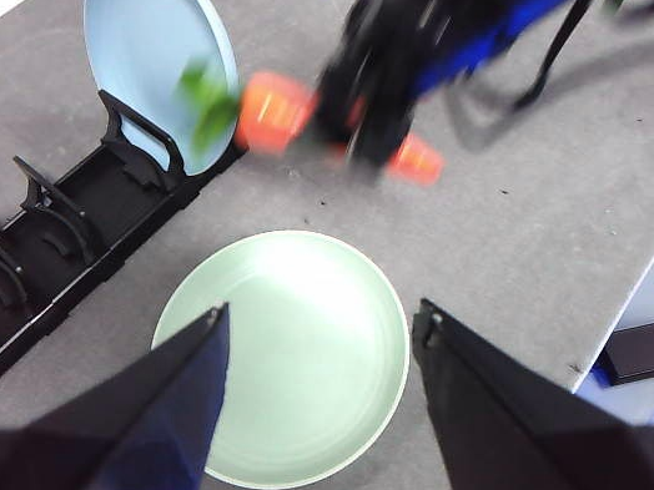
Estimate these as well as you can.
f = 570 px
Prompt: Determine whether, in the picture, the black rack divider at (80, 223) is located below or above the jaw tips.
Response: above

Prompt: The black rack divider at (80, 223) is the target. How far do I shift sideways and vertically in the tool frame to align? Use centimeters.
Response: 21.9 cm left, then 12.3 cm down

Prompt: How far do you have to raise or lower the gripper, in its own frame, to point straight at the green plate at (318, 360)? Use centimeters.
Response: 19.8 cm down

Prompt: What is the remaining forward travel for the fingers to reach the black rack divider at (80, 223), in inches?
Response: 14.1 in

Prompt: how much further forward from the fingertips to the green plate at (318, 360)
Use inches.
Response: 10.1 in

